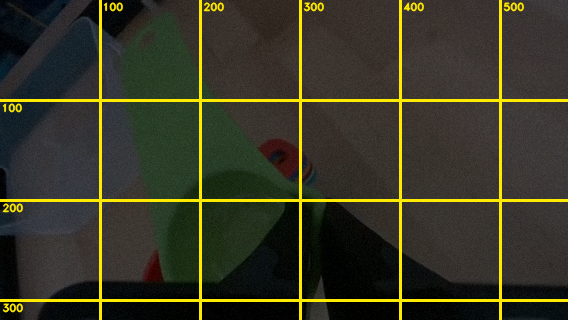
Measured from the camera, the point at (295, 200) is 11 centimetres away.
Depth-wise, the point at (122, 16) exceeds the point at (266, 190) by 30 centimetres.
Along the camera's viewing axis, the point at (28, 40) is 200 centimetres out.
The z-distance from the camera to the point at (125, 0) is 42 centimetres.
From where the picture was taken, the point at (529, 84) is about 20 centimetres away.
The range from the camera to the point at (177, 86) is 14 centimetres.
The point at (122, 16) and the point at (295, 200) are 42 centimetres apart.
